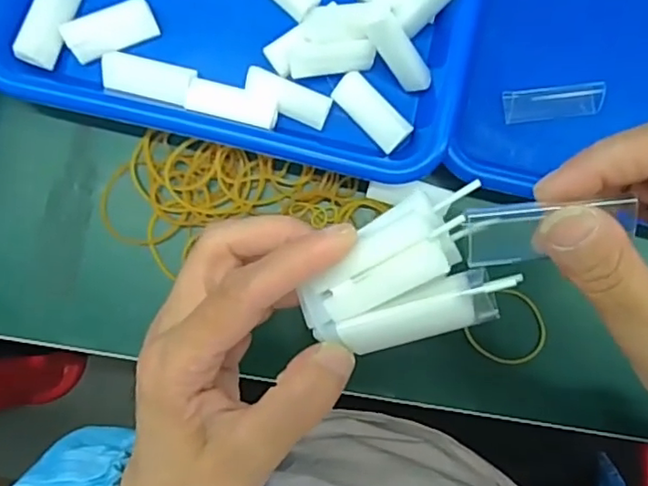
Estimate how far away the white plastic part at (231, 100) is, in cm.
32.1
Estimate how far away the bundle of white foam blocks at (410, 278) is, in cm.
20.6
